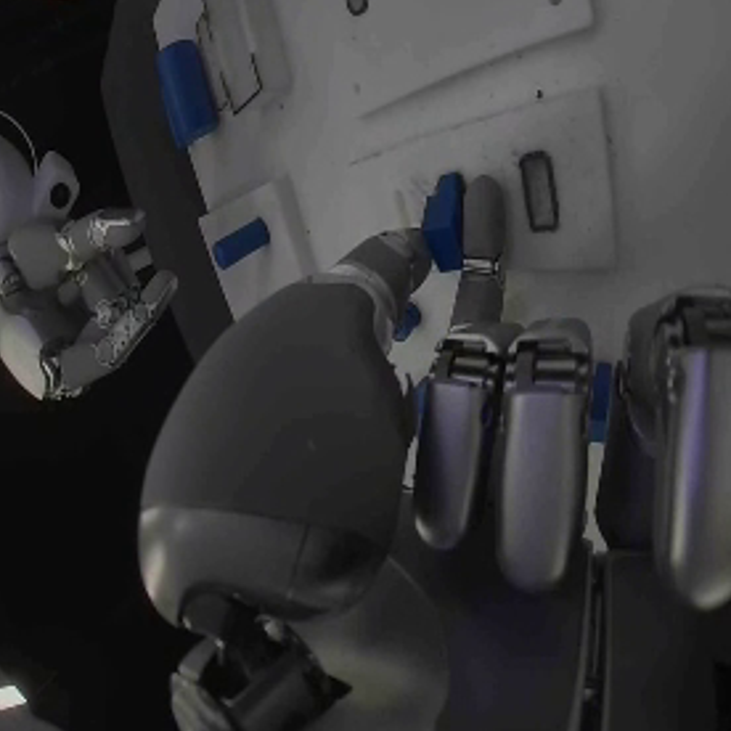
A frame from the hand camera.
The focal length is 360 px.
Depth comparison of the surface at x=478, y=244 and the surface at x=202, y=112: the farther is the surface at x=202, y=112.
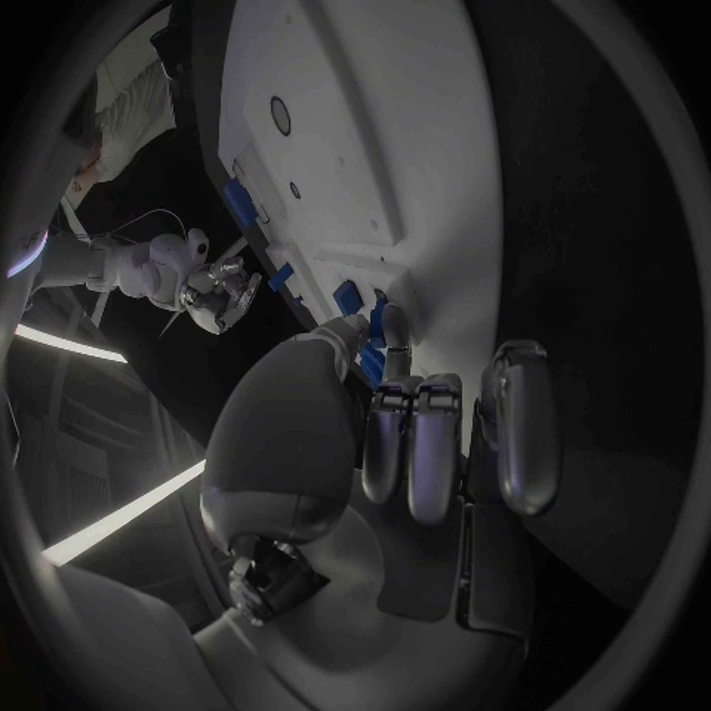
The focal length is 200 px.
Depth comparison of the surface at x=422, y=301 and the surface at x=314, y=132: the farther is the surface at x=422, y=301.
